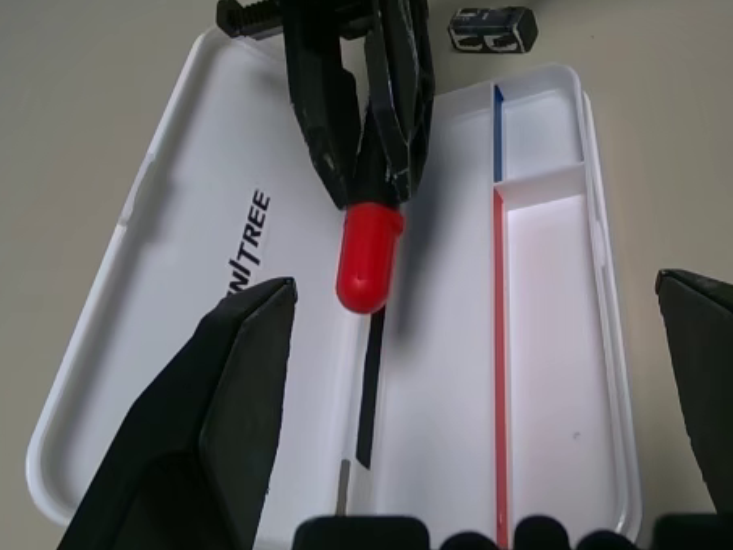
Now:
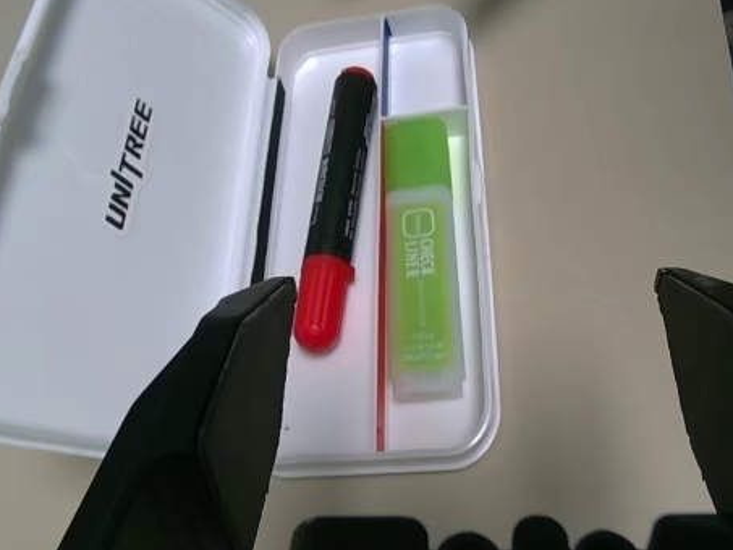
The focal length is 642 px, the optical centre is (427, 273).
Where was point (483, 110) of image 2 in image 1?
[604, 165]
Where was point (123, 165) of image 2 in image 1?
[241, 254]
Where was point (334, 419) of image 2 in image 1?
[451, 511]
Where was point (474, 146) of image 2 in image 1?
[595, 204]
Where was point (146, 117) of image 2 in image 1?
[263, 206]
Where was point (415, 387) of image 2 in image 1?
[537, 476]
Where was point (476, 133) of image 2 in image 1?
[597, 190]
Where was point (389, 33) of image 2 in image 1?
[500, 98]
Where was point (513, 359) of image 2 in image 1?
[652, 443]
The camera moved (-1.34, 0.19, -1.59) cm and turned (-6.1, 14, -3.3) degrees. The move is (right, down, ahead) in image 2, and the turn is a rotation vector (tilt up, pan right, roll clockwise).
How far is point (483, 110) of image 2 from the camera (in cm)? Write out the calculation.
Same point in image 1: (604, 165)
Lens distortion: small
Corrected for the turn = (604, 165) rotated by (6.1, -14, 3.3) degrees = (453, 104)
Disparity in x = 453 - 483 = -30 px
Pixels from centre = 453 - 427 = 26 px
Depth = (focal length × move right - pixels from centre × move ahead) / disparity = (642 × (-1.34) - 26 × (-1.59)) / (-30) = (-860.28 - (-41.34)) / (-30) = -818.94 / (-30) = 27.3 cm
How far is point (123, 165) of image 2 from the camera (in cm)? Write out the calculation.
Same point in image 1: (241, 254)
Lens distortion: small
Corrected for the turn = (241, 254) rotated by (6.1, -14, 3.3) degrees = (55, 162)
Disparity in x = 55 - 123 = -68 px
Pixels from centre = 55 - 427 = -372 px
Depth = (focal length × move right - pixels from centre × move ahead) / disparity = (642 × (-1.34) - (-372) × (-1.59)) / (-68) = (-860.28 - 591.48) / (-68) = -1451.76 / (-68) = 21.3 cm
